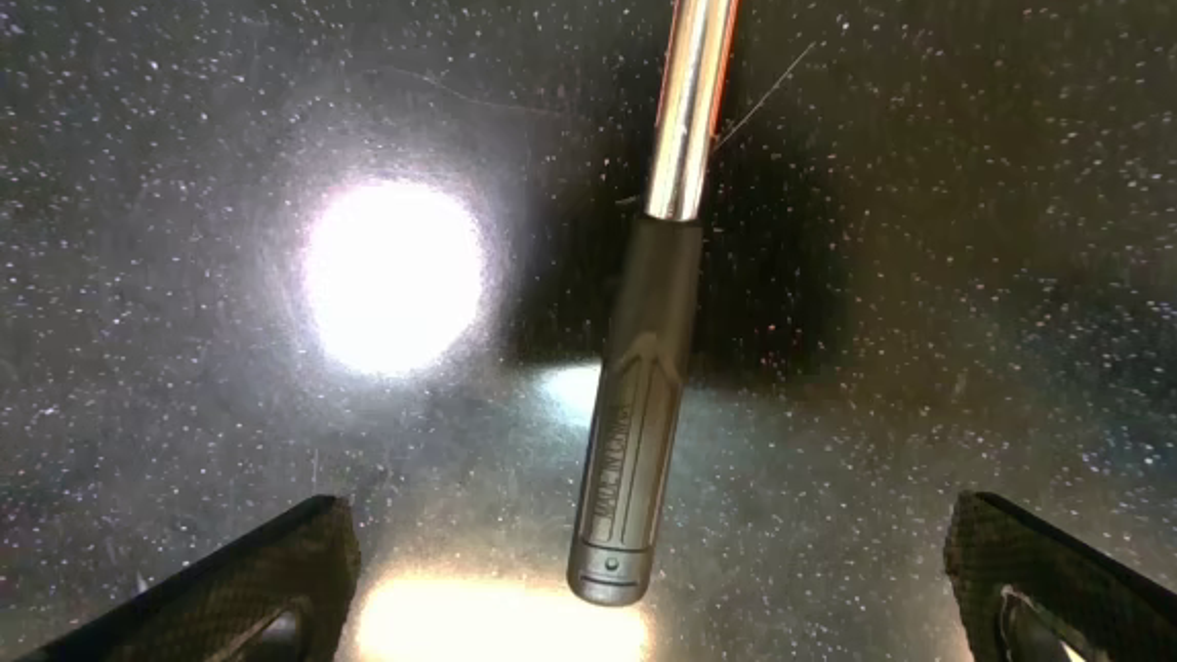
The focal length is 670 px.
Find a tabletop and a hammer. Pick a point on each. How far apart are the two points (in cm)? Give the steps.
Tabletop: pixel (1024, 232), depth ≈ 12.5 cm
Hammer: pixel (657, 273), depth ≈ 11.6 cm
Offset in the image plane ≈ 6.9 cm
Depth offset = 12.5 - 11.6 = 0.9 cm
Distance = sqrt(offset in the image plane^2 + depth offset^2) = sqrt(6.9^2 + 0.9^2) = 7.0 cm
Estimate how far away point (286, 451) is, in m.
0.14
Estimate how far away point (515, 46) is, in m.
0.12
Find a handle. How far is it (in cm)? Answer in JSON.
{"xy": [628, 458], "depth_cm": 12.5}
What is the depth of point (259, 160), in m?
0.12
